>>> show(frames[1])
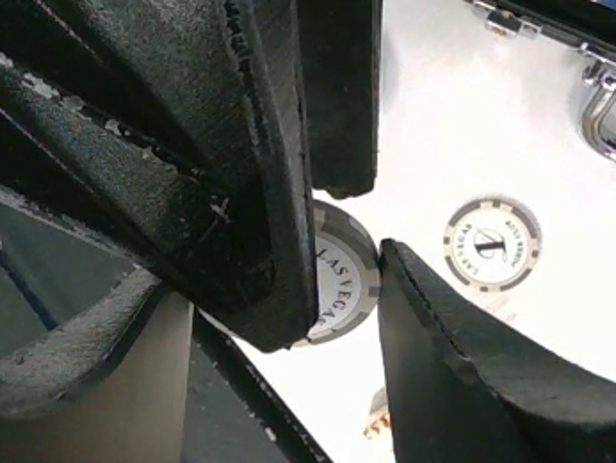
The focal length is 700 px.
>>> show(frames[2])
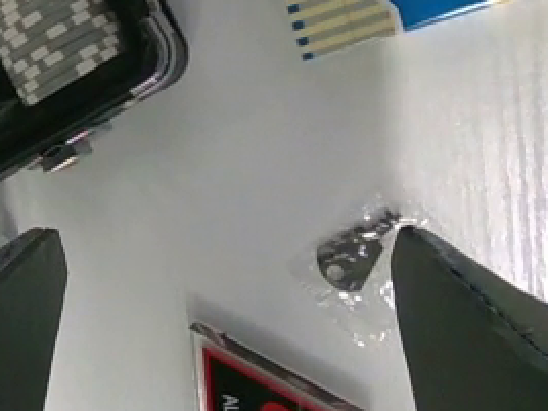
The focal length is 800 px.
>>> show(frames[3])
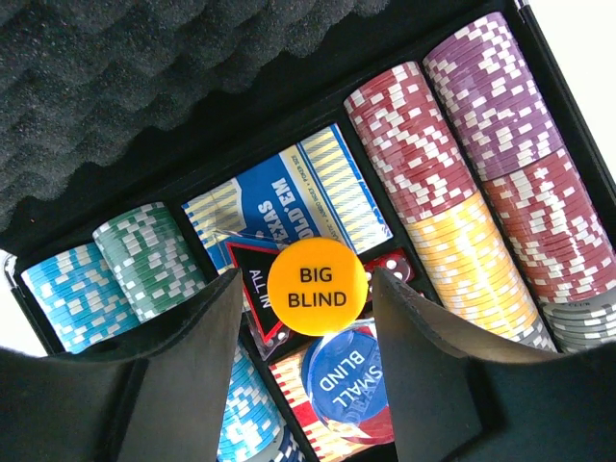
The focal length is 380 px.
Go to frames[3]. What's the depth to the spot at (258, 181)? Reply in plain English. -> The camera sees the spot at (258, 181) at a depth of 19.2 centimetres.
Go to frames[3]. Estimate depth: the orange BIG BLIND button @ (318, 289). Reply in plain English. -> The orange BIG BLIND button @ (318, 289) appears at a camera distance of 18.1 centimetres.
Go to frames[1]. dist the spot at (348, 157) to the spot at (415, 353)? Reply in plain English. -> The estimated distance from the spot at (415, 353) to the spot at (348, 157) is 6.9 centimetres.
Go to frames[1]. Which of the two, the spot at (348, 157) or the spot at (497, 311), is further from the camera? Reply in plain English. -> In terms of distance to the camera, between the spot at (348, 157) and the spot at (497, 311) the larger belongs to the spot at (497, 311).
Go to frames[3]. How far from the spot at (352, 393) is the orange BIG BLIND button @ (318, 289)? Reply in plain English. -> The 3D distance between the orange BIG BLIND button @ (318, 289) and the spot at (352, 393) comes to 5.9 centimetres.
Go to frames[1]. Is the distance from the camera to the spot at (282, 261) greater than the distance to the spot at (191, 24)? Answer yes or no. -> Yes.
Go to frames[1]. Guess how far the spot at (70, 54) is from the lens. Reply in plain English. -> From the lens, the spot at (70, 54) is about 8.9 centimetres away.
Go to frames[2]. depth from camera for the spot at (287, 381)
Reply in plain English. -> The distance between the camera and the spot at (287, 381) comes out to 28.3 centimetres.
